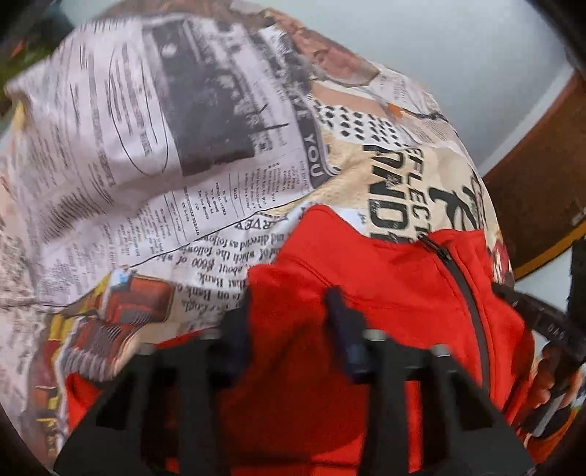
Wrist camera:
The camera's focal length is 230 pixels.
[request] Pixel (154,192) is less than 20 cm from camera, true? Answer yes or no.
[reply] yes
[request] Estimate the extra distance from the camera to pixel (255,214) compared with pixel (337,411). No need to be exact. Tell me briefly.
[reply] The camera's distance to pixel (255,214) is greater than its distance to pixel (337,411) by 9 cm.
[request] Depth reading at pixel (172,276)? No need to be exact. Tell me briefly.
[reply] From the lens, pixel (172,276) is about 13 cm away.
